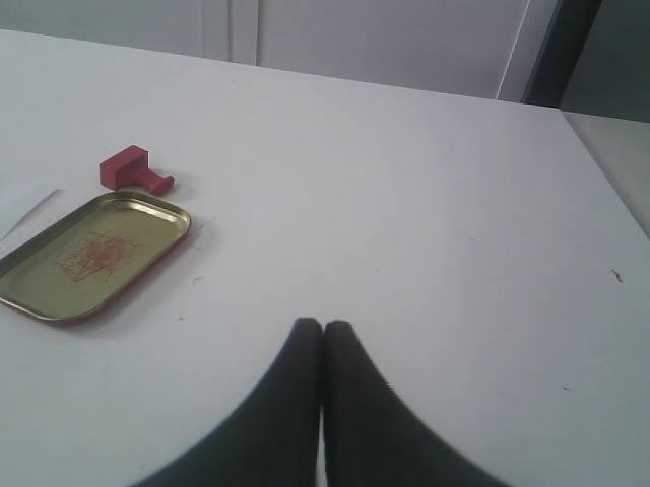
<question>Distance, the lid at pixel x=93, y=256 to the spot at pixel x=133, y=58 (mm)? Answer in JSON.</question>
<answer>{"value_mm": 413}</answer>
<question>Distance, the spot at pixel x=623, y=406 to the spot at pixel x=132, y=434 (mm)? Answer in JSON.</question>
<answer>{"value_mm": 280}</answer>
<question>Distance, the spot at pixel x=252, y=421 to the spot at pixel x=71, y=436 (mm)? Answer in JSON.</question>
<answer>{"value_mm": 239}</answer>
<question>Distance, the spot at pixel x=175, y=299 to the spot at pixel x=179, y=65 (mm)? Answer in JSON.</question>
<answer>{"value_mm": 439}</answer>
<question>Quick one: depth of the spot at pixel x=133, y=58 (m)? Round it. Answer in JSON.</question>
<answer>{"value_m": 0.69}</answer>
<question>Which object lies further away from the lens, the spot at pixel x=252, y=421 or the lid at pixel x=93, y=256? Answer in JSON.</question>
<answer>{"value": "lid at pixel x=93, y=256"}</answer>
